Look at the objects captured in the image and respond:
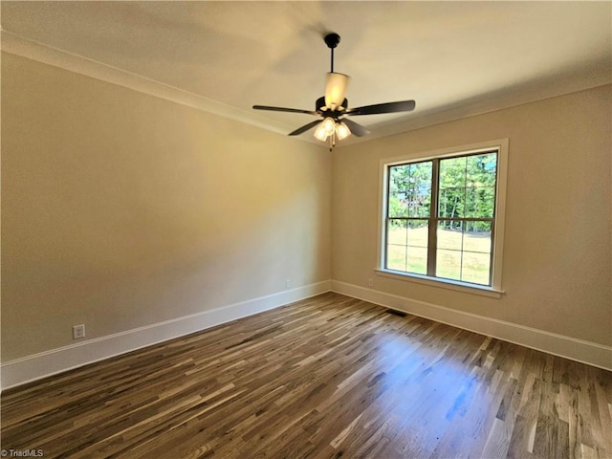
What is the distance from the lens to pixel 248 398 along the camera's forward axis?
6.53ft

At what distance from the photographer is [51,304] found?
224cm

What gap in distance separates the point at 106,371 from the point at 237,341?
119cm

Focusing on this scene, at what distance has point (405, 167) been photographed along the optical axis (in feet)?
13.0

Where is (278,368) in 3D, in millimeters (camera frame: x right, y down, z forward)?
(-256, 1308, 2383)

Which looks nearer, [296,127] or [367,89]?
[367,89]

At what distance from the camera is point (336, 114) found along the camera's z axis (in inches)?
82.2

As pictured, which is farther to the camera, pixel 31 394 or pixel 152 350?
pixel 152 350

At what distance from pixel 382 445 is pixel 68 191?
10.5 feet

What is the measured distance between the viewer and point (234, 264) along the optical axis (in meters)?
3.47

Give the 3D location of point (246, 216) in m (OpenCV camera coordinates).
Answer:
(-0.84, -0.18, 3.57)

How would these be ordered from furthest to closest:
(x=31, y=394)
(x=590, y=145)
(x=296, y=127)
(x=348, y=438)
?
(x=296, y=127) → (x=590, y=145) → (x=31, y=394) → (x=348, y=438)

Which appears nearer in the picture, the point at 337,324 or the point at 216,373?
the point at 216,373

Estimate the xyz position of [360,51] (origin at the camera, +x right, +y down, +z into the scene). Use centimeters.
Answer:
(46, -151, 215)

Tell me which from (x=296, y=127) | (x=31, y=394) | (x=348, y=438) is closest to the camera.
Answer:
(x=348, y=438)

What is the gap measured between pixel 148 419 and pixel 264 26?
2.95 meters

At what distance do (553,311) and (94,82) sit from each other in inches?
203

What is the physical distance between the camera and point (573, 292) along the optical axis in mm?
2584

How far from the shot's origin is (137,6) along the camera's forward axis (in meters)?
1.72

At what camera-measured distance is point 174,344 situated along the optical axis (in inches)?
110

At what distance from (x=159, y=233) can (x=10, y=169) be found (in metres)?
1.20

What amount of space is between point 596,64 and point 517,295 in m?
2.33

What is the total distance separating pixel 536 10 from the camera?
172cm
